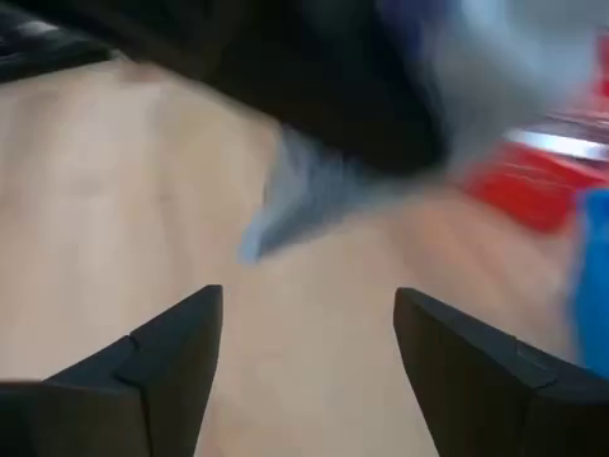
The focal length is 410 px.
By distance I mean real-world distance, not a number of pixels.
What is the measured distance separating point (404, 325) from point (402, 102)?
2.31 inches

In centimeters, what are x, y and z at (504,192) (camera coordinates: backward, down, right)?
(-24.8, -2.1, 11.7)

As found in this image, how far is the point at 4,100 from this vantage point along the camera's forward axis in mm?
398

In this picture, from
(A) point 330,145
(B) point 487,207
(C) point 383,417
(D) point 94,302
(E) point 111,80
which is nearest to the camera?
(A) point 330,145

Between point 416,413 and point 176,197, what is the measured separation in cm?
20.1

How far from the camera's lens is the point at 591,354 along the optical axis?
180mm

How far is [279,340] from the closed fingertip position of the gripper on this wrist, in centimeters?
10.8

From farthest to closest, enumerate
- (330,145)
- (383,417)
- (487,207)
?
(487,207) > (383,417) > (330,145)

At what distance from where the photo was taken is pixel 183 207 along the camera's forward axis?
279 millimetres

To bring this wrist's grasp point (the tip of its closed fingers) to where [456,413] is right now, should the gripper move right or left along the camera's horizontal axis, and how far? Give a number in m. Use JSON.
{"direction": "right", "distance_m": 0.025}

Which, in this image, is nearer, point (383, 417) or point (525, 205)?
point (383, 417)

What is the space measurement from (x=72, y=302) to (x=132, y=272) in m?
0.037

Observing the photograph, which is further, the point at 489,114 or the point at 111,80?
the point at 111,80

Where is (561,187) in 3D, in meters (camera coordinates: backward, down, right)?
(-0.215, -0.021, 0.129)

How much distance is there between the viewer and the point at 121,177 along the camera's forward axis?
0.304 meters

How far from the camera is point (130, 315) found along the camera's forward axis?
22.2cm

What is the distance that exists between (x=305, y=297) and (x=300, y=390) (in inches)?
2.00

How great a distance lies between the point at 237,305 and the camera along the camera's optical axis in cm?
22.4

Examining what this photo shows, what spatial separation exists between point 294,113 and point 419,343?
0.060 metres

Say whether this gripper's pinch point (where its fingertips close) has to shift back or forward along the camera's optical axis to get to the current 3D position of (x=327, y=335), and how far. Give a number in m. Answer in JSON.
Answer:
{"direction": "forward", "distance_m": 0.100}

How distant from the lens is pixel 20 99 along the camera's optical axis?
15.68 inches

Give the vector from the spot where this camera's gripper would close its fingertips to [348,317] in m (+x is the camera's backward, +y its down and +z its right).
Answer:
(-0.106, 0.028, 0.019)

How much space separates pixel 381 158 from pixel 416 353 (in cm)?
5.1

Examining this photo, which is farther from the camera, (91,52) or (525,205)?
(91,52)

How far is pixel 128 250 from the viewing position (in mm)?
254

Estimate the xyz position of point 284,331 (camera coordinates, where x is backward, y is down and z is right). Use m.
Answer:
(-0.212, 0.053, -0.011)

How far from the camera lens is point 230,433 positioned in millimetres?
179
